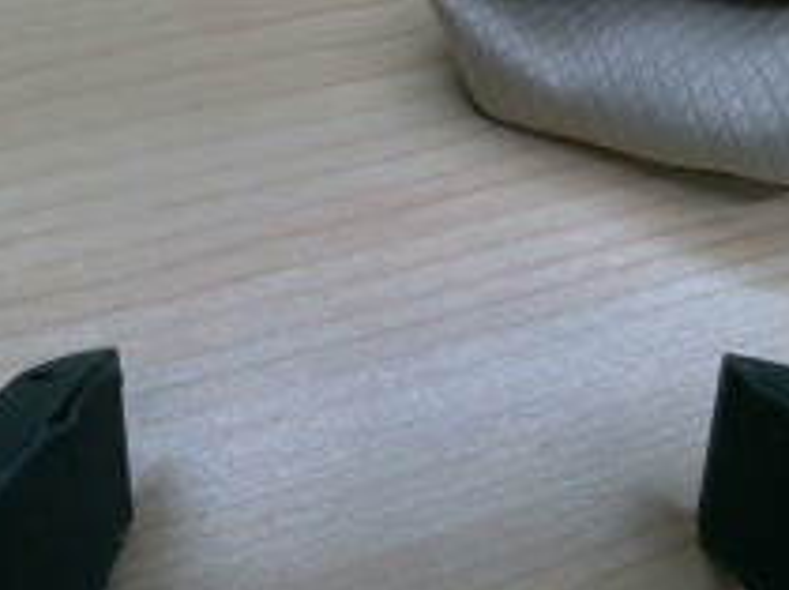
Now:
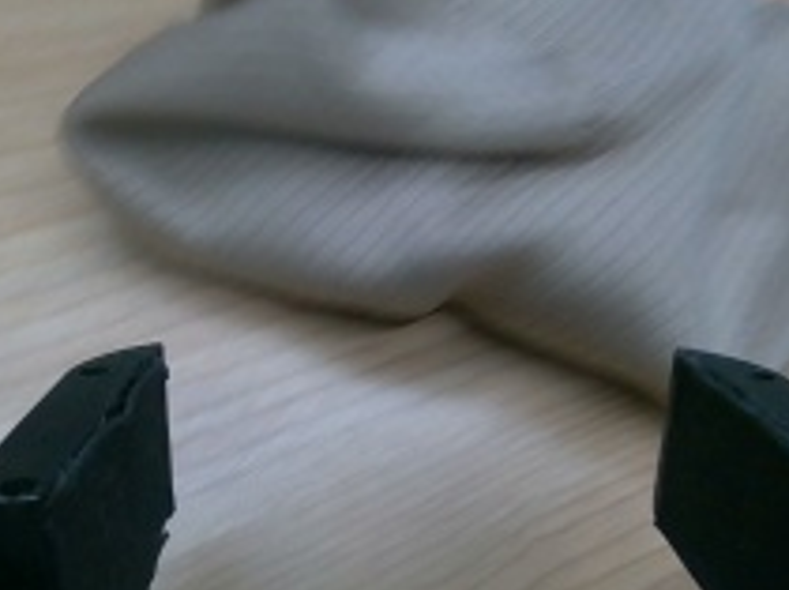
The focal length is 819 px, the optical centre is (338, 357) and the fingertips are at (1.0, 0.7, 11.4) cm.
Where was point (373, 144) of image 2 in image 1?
out of view
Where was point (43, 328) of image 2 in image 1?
[371, 173]
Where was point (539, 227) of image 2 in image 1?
out of view
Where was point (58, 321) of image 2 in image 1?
[386, 168]
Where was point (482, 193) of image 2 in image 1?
out of view
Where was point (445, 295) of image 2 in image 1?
out of view
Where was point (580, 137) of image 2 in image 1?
out of view
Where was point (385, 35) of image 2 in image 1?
out of view
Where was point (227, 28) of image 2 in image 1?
out of view
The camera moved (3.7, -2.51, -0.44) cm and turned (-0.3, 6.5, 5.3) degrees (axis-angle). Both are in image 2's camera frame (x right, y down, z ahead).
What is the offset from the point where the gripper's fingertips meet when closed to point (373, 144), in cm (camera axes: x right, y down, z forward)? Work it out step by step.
In image 1: out of view, so can't triangulate
Depth by eye ≈ 12.4 cm
Right of the camera = (x − centre x) × depth ÷ focal length = (373 − 338) × 12.4 ÷ 819 = 0.5 cm
Down from the camera = (y − centre y) × depth ÷ focal length = (144 − 357) × 12.4 ÷ 819 = -3.2 cm
From the fingertips = (right, down, depth) − fingertips = (0.5, -3.2, 12.4) − (1.0, 0.7, 11.4) = (-0.5, -3.9, 1.0) cm
Would the fingertips close on that exact spot? no
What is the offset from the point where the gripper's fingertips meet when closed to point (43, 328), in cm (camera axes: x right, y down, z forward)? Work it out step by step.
In image 1: (371, 173)
Lens distortion: small
With the camera's turn undone = (371, 173) rotated by (0.3, -6.5, -5.3) degrees = (261, 170)
Parallax in x = 261 − 43 = 218 px
Pixels from centre = 261 − 338 = -77 px
Depth = (focal length × move right − pixels from centre × move ahead) ÷ parallax = (819 × 3.7 − (-77) × (-0.44)) ÷ 218 = (3030.3 − 33.88) ÷ 218 = 2996.42 ÷ 218 = 13.7 cm
Right of the camera = (x − centre x) × depth ÷ focal length = (43 − 338) × 13.7 ÷ 819 = -4.9 cm
Down from the camera = (y − centre y) × depth ÷ focal length = (328 − 357) × 13.7 ÷ 819 = -0.5 cm
From the fingertips = (right, down, depth) − fingertips = (-4.9, -0.5, 13.7) − (1.0, 0.7, 11.4) = (-5.9, -1.2, 2.3) cm
Would the fingertips close on that exact spot? no
